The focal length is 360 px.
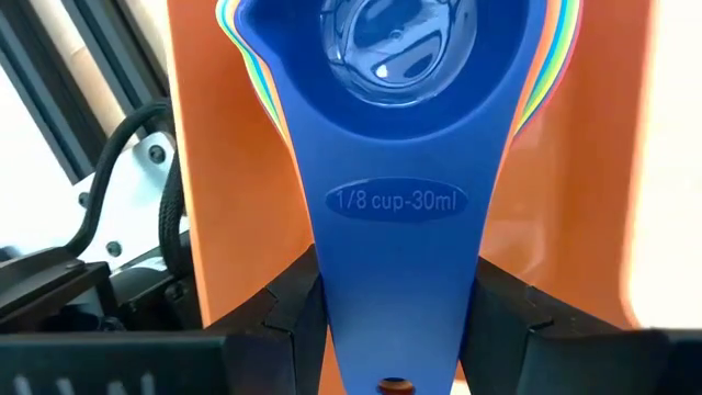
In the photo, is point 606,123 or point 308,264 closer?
point 308,264

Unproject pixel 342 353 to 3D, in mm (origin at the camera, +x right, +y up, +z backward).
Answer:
(-3, -40, -93)

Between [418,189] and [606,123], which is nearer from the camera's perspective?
[418,189]

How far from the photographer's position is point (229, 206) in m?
0.133

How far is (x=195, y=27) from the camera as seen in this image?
0.112 meters

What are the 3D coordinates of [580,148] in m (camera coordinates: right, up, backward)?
(0.093, 0.021, -0.144)

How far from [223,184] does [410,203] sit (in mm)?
86

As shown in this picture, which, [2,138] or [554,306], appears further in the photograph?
[2,138]

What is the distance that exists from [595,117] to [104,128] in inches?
9.63

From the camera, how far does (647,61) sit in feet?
0.343

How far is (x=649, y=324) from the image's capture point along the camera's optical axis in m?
0.165

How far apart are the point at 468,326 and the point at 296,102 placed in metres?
0.063

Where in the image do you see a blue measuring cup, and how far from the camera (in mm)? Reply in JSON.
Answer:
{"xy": [395, 132], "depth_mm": 62}

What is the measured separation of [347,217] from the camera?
0.231 feet

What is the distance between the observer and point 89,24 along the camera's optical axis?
0.609 ft

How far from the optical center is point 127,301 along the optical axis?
0.124 meters

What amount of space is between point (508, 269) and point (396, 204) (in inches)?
5.15

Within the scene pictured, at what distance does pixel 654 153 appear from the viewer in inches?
5.95
